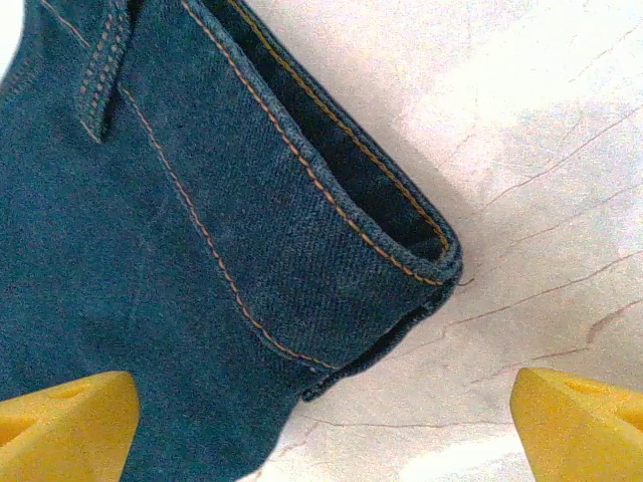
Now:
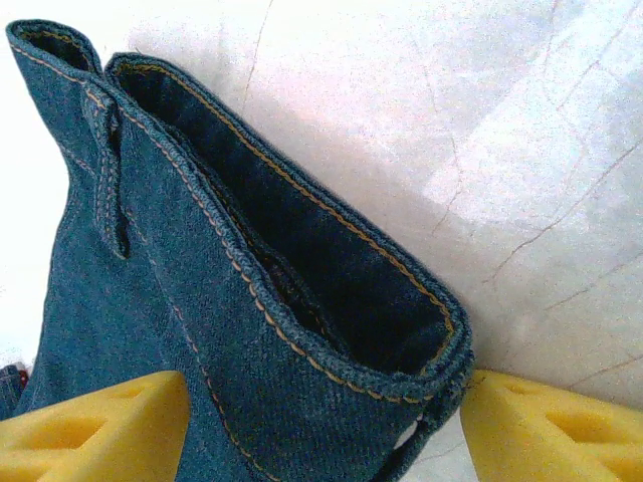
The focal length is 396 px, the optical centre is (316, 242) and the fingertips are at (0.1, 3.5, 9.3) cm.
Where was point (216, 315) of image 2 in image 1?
[252, 197]
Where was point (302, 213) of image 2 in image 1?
[319, 129]
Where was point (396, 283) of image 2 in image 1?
[397, 204]
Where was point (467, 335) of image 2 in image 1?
[461, 248]
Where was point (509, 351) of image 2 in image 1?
[479, 271]
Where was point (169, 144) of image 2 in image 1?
[215, 23]
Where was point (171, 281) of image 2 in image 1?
[185, 164]
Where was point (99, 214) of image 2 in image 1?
[88, 86]
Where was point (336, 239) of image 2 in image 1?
[348, 157]
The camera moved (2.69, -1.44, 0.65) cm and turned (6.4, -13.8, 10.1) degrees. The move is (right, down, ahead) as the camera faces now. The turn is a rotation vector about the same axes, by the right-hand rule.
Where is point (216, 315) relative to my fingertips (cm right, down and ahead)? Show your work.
Match in image 1: (252, 197)
Lens distortion: small
With the camera's turn undone = (252, 197) rotated by (-6.4, 13.8, -10.1) degrees = (345, 245)
Disparity in x = 345 - 216 = 129 px
Pixels from centre = 345 - 316 = 29 px
Depth = (focal length * move right - pixels from centre * move ahead) / disparity = (396 * 2.69 - 29 * 0.65) / 129 = (1065.24 - 18.85) / 129 = 1046.39 / 129 = 8.1 cm
Right of the camera = (x - centre x) * depth / focal length = (216 - 316) * 8.1 / 396 = -2.0 cm
Down from the camera = (y - centre y) * depth / focal length = (315 - 242) * 8.1 / 396 = 1.5 cm
From the fingertips = (right, down, depth) - fingertips = (-2.0, 1.5, 8.1) - (0.1, 3.5, 9.3) = (-2.1, -2.0, -1.2) cm
Between the fingers? no
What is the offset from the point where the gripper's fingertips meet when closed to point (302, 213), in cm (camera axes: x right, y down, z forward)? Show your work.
Match in image 1: (319, 129)
Lens distortion: small
With the camera's turn undone = (319, 129) rotated by (-6.4, 13.8, -10.1) degrees = (398, 166)
Disparity in x = 398 - 302 = 96 px
Pixels from centre = 398 - 316 = 82 px
Depth = (focal length * move right - pixels from centre * move ahead) / disparity = (396 * 2.69 - 82 * 0.65) / 96 = (1065.24 - 53.3) / 96 = 1011.94 / 96 = 10.5 cm
Right of the camera = (x - centre x) * depth / focal length = (302 - 316) * 10.5 / 396 = -0.4 cm
Down from the camera = (y - centre y) * depth / focal length = (213 - 242) * 10.5 / 396 = -0.8 cm
From the fingertips = (right, down, depth) - fingertips = (-0.4, -0.8, 10.5) - (0.1, 3.5, 9.3) = (-0.5, -4.3, 1.2) cm
Between the fingers? no
